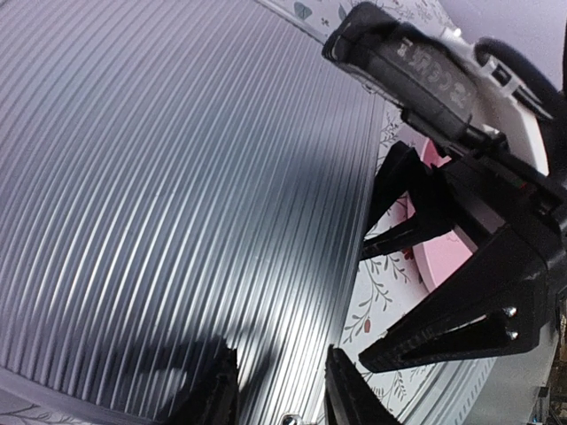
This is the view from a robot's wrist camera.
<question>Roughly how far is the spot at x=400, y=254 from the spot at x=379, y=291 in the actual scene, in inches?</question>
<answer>1.6</answer>
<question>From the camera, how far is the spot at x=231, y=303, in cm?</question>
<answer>9.8</answer>
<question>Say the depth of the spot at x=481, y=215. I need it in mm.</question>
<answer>105</answer>
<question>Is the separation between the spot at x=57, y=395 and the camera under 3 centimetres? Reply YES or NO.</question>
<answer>NO</answer>
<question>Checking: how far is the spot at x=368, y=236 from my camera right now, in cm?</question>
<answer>22.2</answer>
